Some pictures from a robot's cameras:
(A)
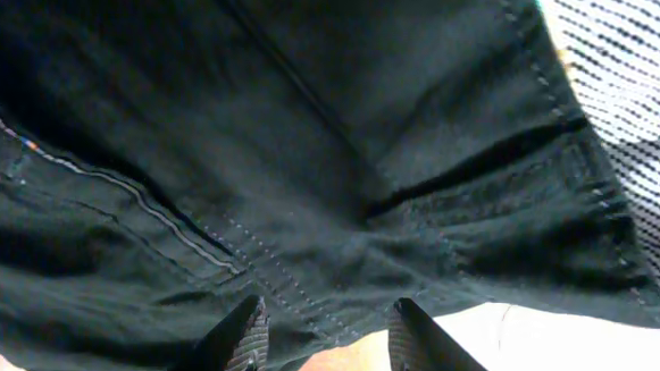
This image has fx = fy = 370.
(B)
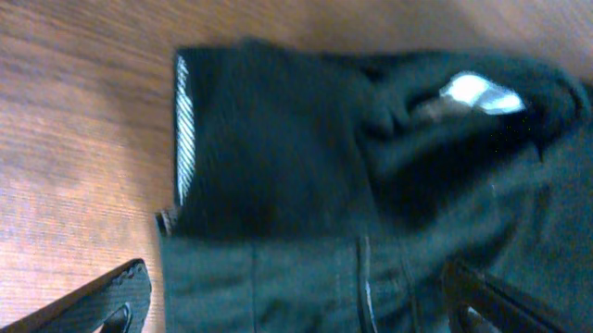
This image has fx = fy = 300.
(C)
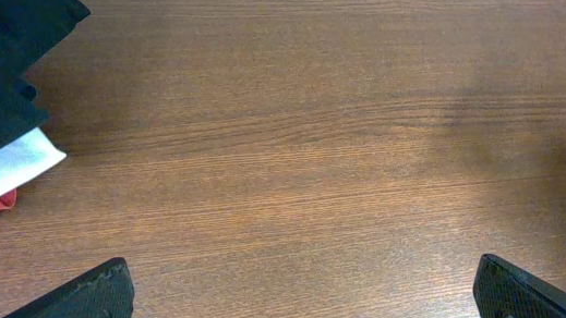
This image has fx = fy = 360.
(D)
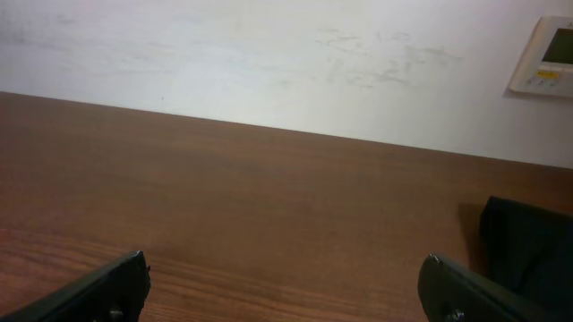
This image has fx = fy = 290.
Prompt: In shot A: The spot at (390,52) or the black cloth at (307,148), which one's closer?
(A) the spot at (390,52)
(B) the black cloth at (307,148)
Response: A

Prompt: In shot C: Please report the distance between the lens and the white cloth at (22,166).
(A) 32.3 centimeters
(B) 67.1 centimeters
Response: A

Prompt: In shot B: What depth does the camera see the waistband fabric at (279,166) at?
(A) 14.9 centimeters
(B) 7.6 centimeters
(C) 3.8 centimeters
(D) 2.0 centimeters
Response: A

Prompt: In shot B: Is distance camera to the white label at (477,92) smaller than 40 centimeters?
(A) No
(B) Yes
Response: B

